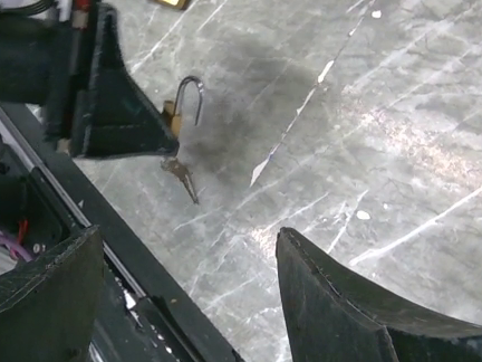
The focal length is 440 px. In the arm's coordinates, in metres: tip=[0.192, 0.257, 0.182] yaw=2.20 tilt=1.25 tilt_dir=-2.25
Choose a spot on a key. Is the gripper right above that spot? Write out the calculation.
Key: pixel (171, 165)
Where the gripper would land: (364, 269)
Gap right in the image ≈ -0.162 m
Gap up in the image ≈ 0.098 m
Image right, in the arm's axes = (cos(yaw), sin(yaw)) = (cos(2.20), sin(2.20)) = (-0.589, 0.808)
Image up, in the arm's axes = (-sin(yaw), cos(yaw)) = (-0.808, -0.589)
Move = gap right · image right + gap up · image up = -0.162 · (-0.589, 0.808) + 0.098 · (-0.808, -0.589) = (0.016, -0.189) m
Target = tip + move = (0.192, 0.257) + (0.016, -0.189) = (0.208, 0.068) m
Length of the move = √(0.016² + (-0.189)²) = 0.190 m
Lined up (within 0.02 m)? 0.190 ≥ 0.02, so no
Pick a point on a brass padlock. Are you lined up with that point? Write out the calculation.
Brass padlock: pixel (171, 107)
Where the gripper would land: (364, 269)
Gap right in the image ≈ -0.127 m
Gap up in the image ≈ 0.130 m
Image right, in the arm's axes = (cos(yaw), sin(yaw)) = (cos(2.20), sin(2.20)) = (-0.589, 0.808)
Image up, in the arm's axes = (-sin(yaw), cos(yaw)) = (-0.808, -0.589)
Move = gap right · image right + gap up · image up = -0.127 · (-0.589, 0.808) + 0.130 · (-0.808, -0.589) = (-0.030, -0.179) m
Target = tip + move = (0.192, 0.257) + (-0.030, -0.179) = (0.162, 0.078) m
Length of the move = √((-0.030)² + (-0.179)²) = 0.181 m
Lined up (within 0.02 m)? 0.181 ≥ 0.02, so no
